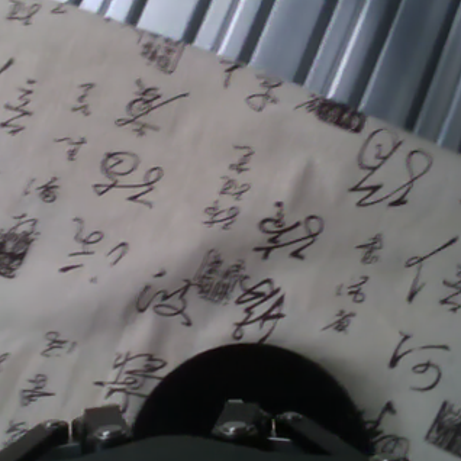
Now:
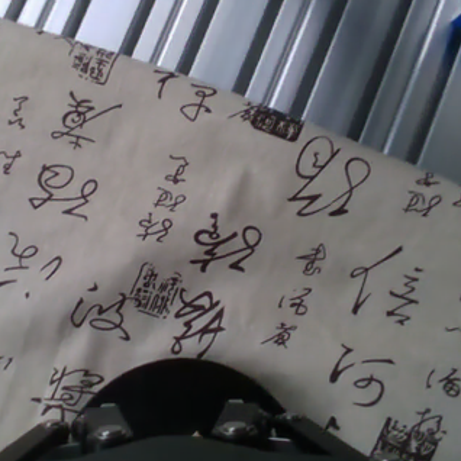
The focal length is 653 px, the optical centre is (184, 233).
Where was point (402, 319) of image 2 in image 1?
[455, 307]
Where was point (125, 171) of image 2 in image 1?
[189, 159]
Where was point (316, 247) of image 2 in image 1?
[374, 236]
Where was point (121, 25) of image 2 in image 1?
[182, 14]
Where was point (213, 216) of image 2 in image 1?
[278, 205]
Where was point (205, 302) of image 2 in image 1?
[265, 289]
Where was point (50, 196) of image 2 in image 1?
[114, 183]
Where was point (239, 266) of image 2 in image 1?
[300, 254]
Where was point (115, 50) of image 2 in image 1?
[178, 38]
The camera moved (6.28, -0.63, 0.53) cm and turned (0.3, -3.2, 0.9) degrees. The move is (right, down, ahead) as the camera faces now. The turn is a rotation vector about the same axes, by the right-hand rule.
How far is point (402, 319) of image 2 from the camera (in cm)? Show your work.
In image 1: (455, 307)
Lens distortion: small
With the camera's turn undone = (455, 307) rotated by (-0.3, 3.2, -0.9) degrees = (500, 308)
Parallax in x = 500 - 402 = 98 px
Pixels from centre = 500 - 184 = 316 px
Depth = (focal length * move right - pixels from centre * move ahead) / parallax = (653 * 6.28 - 316 * 0.53) / 98 = (4100.84 - 167.48) / 98 = 3933.36 / 98 = 40.1 cm
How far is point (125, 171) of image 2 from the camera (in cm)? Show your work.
In image 1: (189, 159)
Lens distortion: small
With the camera's turn undone = (189, 159) rotated by (-0.3, 3.2, -0.9) degrees = (224, 162)
Parallax in x = 224 - 125 = 99 px
Pixels from centre = 224 - 184 = 40 px
Depth = (focal length * move right - pixels from centre * move ahead) / parallax = (653 * 6.28 - 40 * 0.53) / 99 = (4100.84 - 21.2) / 99 = 4079.64 / 99 = 41.2 cm
